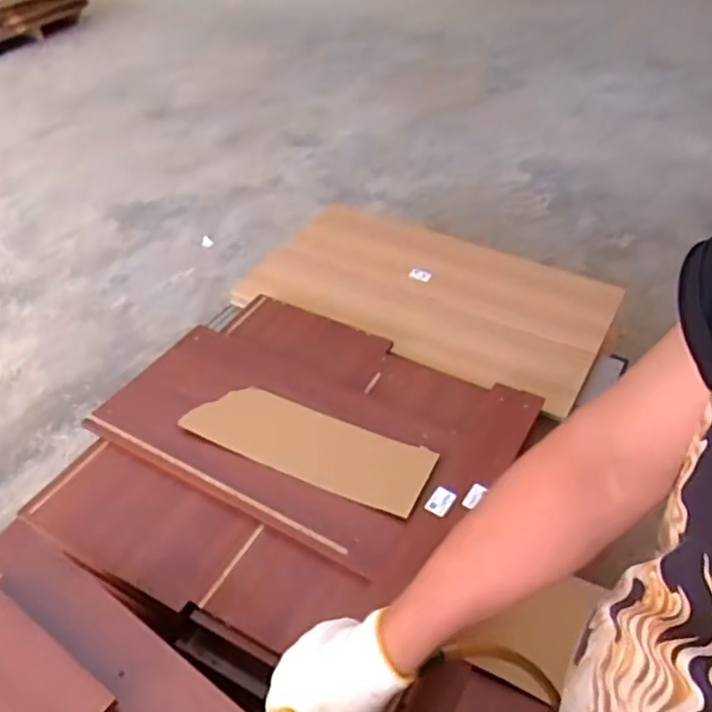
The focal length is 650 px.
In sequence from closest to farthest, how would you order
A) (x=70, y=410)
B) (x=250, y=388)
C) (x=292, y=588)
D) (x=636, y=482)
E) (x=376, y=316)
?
1. (x=636, y=482)
2. (x=292, y=588)
3. (x=250, y=388)
4. (x=376, y=316)
5. (x=70, y=410)

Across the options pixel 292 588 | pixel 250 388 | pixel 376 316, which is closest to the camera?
pixel 292 588

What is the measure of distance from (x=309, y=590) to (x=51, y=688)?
0.399m

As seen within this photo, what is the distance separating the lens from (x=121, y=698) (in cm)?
91.8

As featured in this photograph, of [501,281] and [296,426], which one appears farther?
[501,281]

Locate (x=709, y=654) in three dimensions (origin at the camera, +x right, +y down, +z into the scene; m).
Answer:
(0.174, 0.146, 0.321)

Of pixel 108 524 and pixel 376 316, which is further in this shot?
pixel 376 316

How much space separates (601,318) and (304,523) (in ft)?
3.240

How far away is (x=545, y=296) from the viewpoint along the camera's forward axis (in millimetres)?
1821

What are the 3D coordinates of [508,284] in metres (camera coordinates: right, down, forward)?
(0.436, -0.204, 1.872)

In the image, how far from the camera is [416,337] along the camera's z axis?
163.3cm

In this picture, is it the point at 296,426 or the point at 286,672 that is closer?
the point at 286,672

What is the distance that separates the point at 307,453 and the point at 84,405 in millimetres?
898

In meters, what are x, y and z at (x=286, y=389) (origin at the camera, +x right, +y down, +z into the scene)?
(-0.155, 0.074, 1.452)

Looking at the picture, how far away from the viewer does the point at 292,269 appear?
5.865 ft

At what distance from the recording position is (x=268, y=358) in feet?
4.911

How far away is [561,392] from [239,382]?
72.5cm

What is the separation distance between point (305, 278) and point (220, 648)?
96.8cm

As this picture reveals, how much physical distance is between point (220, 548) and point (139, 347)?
3.305ft

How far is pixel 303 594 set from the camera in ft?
3.566

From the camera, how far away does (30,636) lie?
928 millimetres

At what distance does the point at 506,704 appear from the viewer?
1.207 meters

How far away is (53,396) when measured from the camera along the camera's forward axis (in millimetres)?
1911
